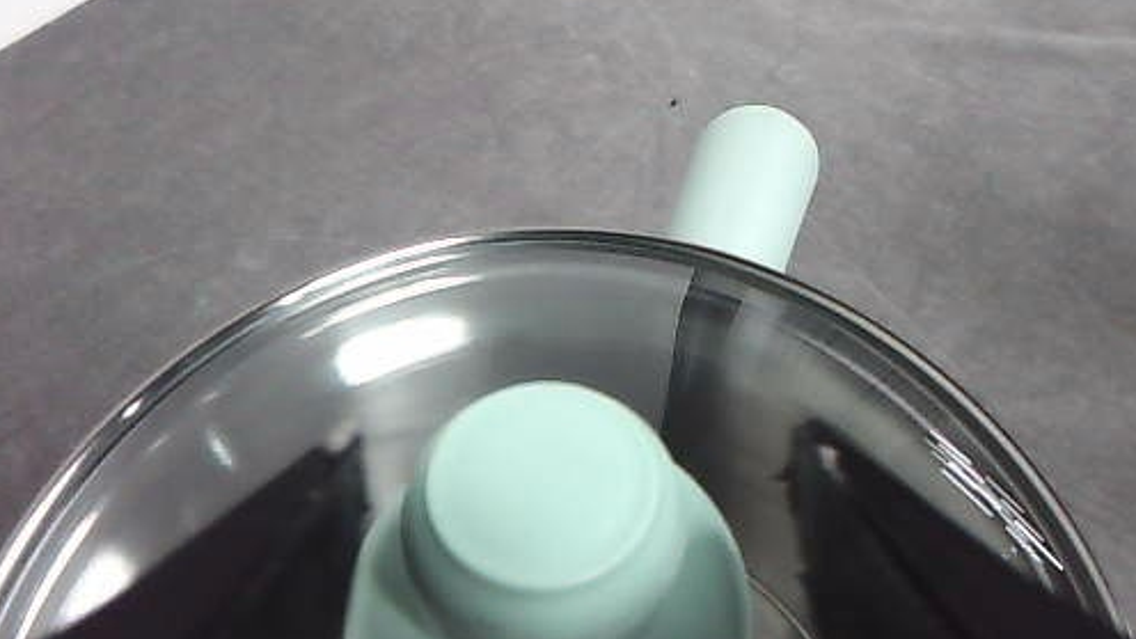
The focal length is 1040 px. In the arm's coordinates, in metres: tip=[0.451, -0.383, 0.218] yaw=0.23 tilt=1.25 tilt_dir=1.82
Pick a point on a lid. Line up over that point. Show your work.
Lid: at (711, 344)
Where the gripper would land: (586, 459)
Error right in the picture: about 0.021 m
Error up in the picture: about 0.060 m
Picture right, in the arm's axes = (cos(yaw), sin(yaw)) = (cos(0.23), sin(0.23)) = (0.974, 0.228)
Picture up, in the arm's axes = (-sin(yaw), cos(yaw)) = (-0.228, 0.974)
Move = error right * picture right + error up * picture up = 0.021 * (0.974, 0.228) + 0.060 * (-0.228, 0.974) = (0.007, 0.063) m
Goal = tip + move = (0.451, -0.383) + (0.007, 0.063) = (0.458, -0.320) m
Distance to move = sqrt(0.007^2 + 0.063^2) = 0.063 m
Already lined up (within 0.02 m)? 0.063 >= 0.02, so no
